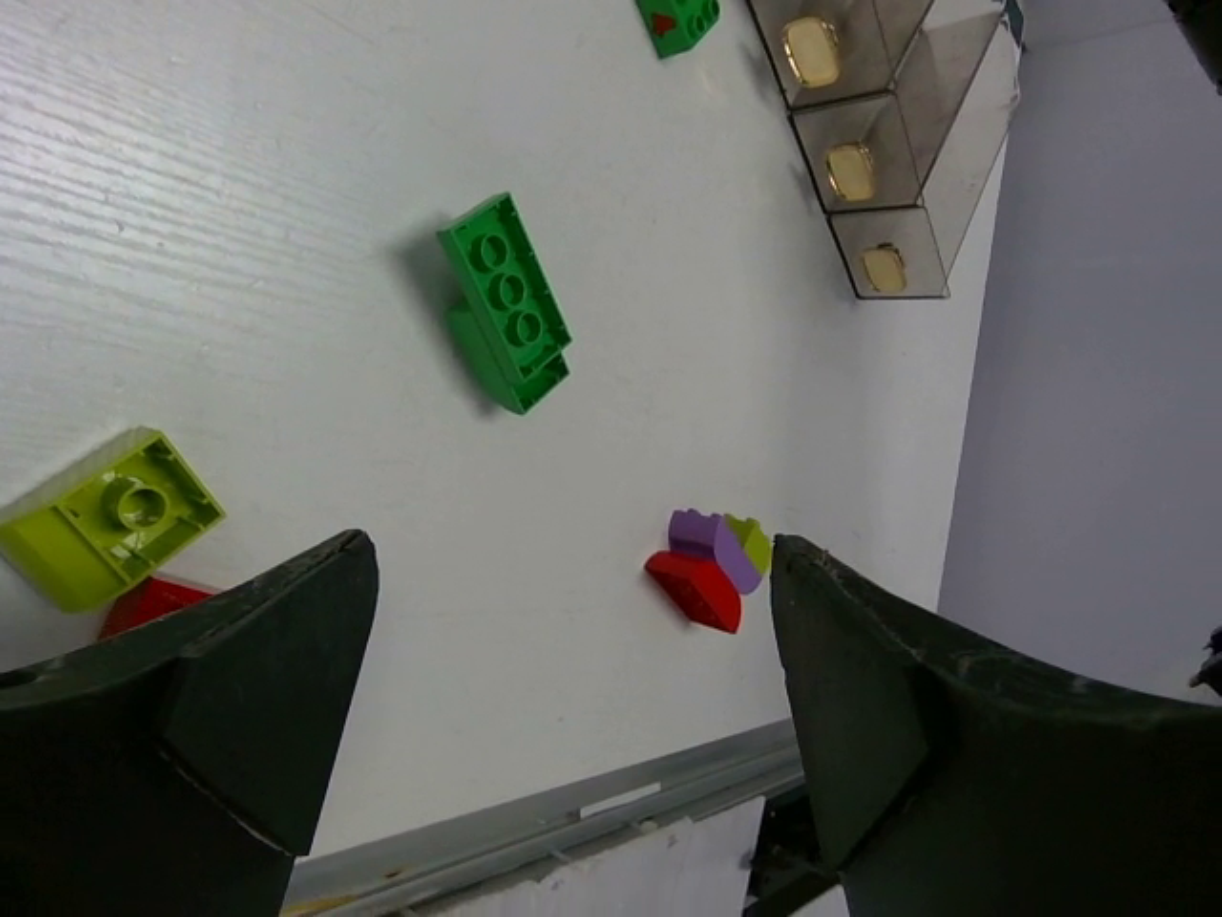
Between the glossy green brick at pixel <485, 243> and the green lego at pixel <111, 516>, which is nearer the lens?
Answer: green lego
What's the end-to-end length of the glossy green brick at pixel <485, 243>? (in m)
Answer: 0.065
